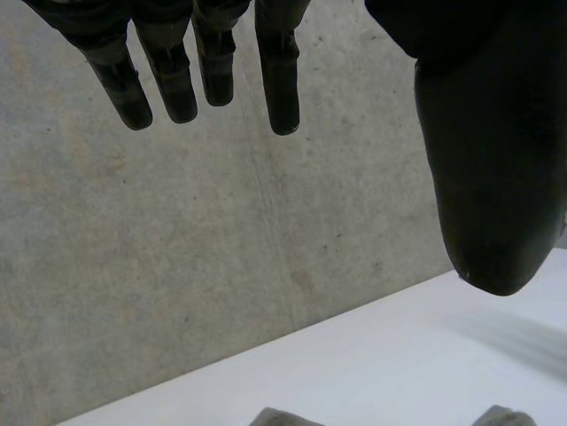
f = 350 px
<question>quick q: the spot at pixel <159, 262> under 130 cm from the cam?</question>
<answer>Yes</answer>
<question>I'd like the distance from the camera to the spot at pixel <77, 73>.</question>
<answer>From the viewpoint of this photo, the spot at pixel <77, 73> is 57.1 cm away.</answer>
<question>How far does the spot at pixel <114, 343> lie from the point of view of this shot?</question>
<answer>In camera coordinates, the spot at pixel <114, 343> has a depth of 61.9 cm.</answer>
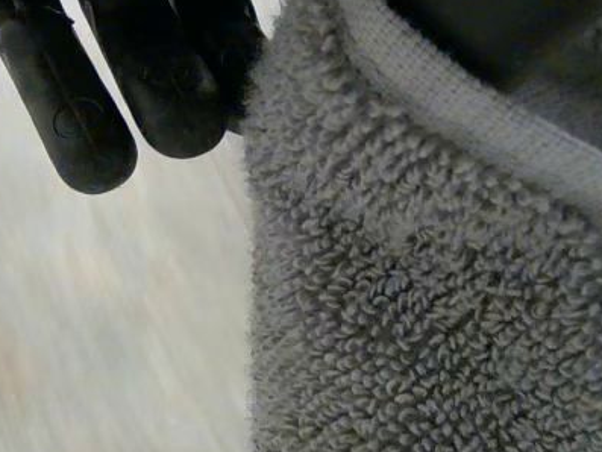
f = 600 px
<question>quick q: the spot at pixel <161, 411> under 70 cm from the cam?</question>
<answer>Yes</answer>
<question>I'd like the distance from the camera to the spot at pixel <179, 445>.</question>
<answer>From the viewpoint of this photo, the spot at pixel <179, 445> is 50.1 cm away.</answer>
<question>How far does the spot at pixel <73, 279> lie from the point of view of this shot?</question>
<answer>In camera coordinates, the spot at pixel <73, 279> has a depth of 50.0 cm.</answer>
